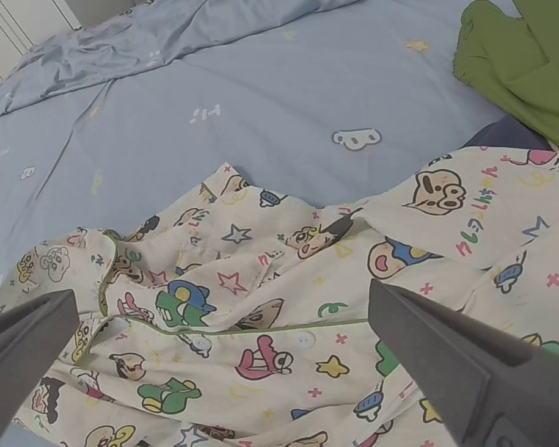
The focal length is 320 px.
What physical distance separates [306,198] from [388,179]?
3.29 inches

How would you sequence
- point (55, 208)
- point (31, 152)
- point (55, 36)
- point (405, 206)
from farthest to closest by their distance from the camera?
point (55, 36) → point (31, 152) → point (55, 208) → point (405, 206)

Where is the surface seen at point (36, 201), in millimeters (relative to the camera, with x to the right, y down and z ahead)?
(-413, -17, 448)

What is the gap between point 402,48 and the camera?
0.401 meters

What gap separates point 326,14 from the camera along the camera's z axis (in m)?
0.505

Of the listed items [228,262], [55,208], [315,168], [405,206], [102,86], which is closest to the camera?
[405,206]

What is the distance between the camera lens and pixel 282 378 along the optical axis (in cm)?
23.3

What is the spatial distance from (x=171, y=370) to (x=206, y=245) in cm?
11.6

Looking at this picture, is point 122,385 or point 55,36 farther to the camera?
point 55,36

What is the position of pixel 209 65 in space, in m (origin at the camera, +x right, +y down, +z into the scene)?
(-0.122, -0.286, 0.517)

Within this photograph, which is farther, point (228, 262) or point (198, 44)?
point (198, 44)

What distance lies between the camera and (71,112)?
0.591m

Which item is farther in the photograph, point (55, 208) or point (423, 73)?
point (55, 208)

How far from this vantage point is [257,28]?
0.533m

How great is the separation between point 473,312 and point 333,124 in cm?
25.4

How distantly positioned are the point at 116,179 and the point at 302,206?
0.289 m

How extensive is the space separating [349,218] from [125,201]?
0.980ft

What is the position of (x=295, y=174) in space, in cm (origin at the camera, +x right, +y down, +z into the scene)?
(1.8, -5.2, 34.4)

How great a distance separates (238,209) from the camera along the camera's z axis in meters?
0.303

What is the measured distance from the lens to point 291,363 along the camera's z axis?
244 millimetres

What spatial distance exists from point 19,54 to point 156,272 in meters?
1.613

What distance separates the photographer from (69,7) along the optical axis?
2.960ft

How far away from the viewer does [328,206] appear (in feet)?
1.023
